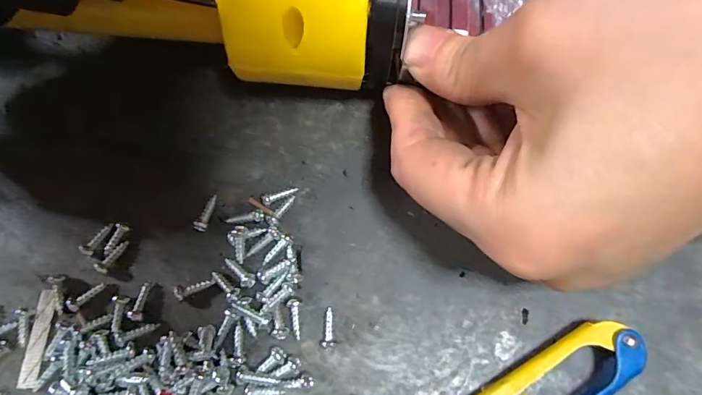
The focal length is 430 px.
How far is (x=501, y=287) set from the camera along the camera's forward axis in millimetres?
149

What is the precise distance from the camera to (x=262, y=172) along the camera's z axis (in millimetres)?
169

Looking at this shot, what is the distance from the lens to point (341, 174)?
167mm

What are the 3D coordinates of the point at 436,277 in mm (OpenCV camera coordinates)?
(30, 28, 151)

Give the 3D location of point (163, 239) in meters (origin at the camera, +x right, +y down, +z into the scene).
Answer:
(-0.069, 0.016, 0.159)

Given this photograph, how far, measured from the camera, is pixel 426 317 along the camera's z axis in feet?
0.48

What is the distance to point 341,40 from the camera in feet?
0.47

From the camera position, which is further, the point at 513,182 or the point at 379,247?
the point at 379,247

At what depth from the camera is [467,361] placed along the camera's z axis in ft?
0.46

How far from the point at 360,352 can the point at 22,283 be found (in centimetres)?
12.4

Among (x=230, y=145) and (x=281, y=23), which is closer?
(x=281, y=23)

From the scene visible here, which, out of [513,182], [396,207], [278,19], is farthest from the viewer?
[396,207]

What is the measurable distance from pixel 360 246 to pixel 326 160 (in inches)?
1.44

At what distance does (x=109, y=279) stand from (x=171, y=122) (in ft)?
0.23

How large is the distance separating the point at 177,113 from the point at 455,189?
131 millimetres

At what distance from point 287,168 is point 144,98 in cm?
7.8

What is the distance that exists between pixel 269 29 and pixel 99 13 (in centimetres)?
5.8

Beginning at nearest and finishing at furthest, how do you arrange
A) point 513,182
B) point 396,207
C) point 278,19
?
1. point 513,182
2. point 278,19
3. point 396,207

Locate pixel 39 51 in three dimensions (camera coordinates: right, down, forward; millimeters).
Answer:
(-137, -64, 191)

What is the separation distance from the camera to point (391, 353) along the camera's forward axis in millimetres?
143

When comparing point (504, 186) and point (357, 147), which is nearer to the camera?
point (504, 186)

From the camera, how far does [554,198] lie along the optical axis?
0.09 meters

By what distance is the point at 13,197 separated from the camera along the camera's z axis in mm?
168
